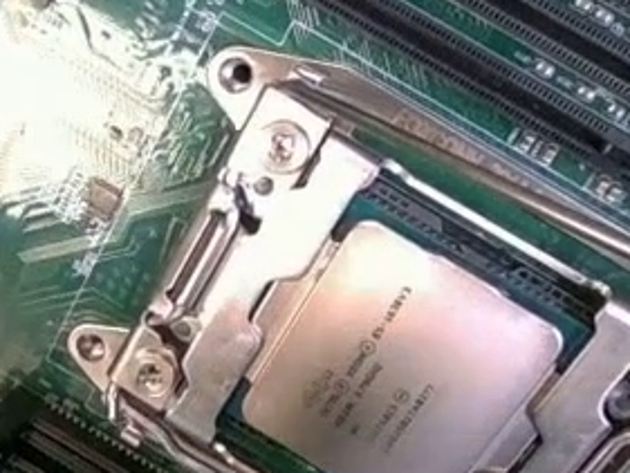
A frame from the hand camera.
Q1. How much distance lies between point (532, 321) and point (131, 332), point to point? Use mm. Roughly is fine.
A1. 67 millimetres

Q2. How far is point (579, 418) from me, looking through this camera? Use mm. Roughly is fine.
A2. 145 millimetres

Q3. Please report the distance between the lens and point (52, 7). Use mm. Roughly is fine.
A3. 145 millimetres

